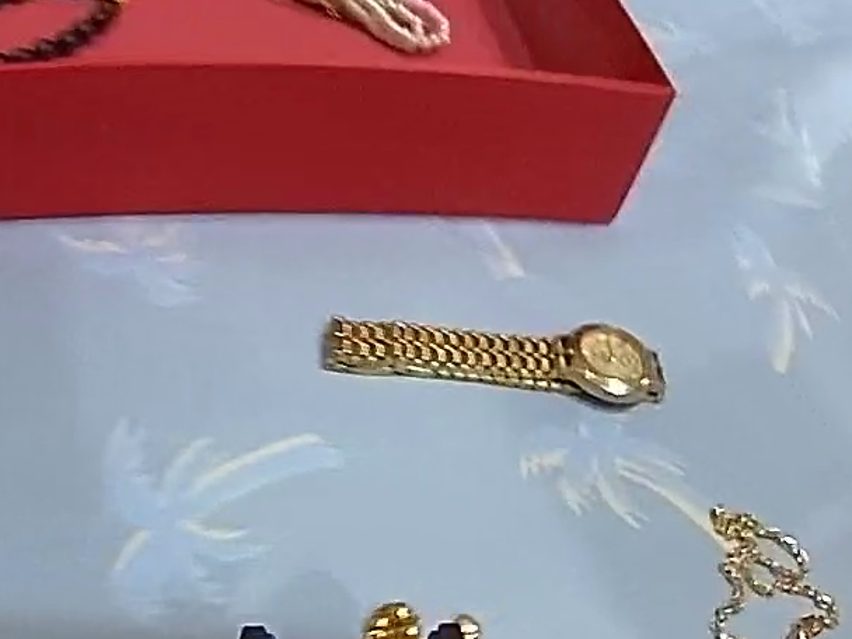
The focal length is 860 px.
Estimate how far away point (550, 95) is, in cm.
19.5
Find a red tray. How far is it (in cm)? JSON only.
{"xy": [220, 94], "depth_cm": 18.5}
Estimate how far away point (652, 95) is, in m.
0.197
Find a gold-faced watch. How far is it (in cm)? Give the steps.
Location: (601, 366)
Endpoints: (327, 329), (662, 372)
Apparent size = √((662 - 327)² + (372 - 329)²) = 338 px
True size ≈ 7.9 cm
Depth = focal length · true size / apparent size = 860 · 7.9 / 338 = 20.1 cm
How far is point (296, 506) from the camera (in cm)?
16.3
